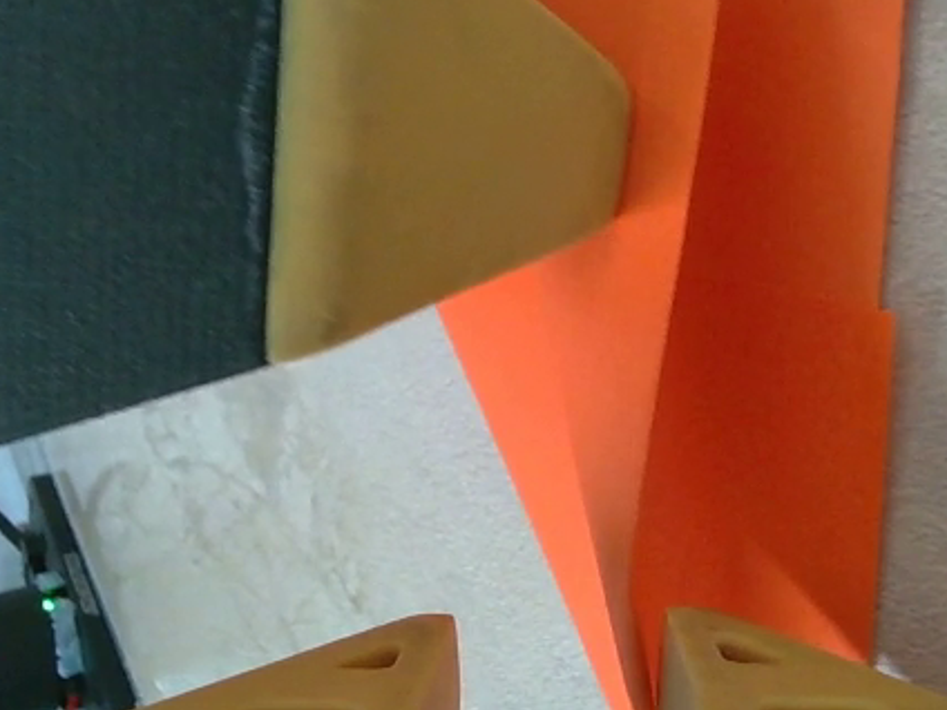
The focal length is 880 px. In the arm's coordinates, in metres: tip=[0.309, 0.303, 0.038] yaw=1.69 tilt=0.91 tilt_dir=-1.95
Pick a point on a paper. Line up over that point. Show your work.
Paper: pixel (682, 373)
Where the gripper would land: (713, 593)
Error right in the image ≈ -0.005 m
Error up in the image ≈ 0.027 m
Image right, in the arm's axes = (cos(yaw), sin(yaw)) = (cos(1.69), sin(1.69)) = (-0.119, 0.993)
Image up, in the arm's axes = (-sin(yaw), cos(yaw)) = (-0.993, -0.119)
Move = error right × image right + error up × image up = -0.005 × (-0.119, 0.993) + 0.027 × (-0.993, -0.119) = (-0.026, -0.008) m
Target = tip + move = (0.309, 0.303) + (-0.026, -0.008) = (0.283, 0.295) m
Distance to move = √((-0.026)² + (-0.008)²) = 0.027 m
Lined up before the move (within 0.02 m)? 0.027 ≥ 0.02, so no
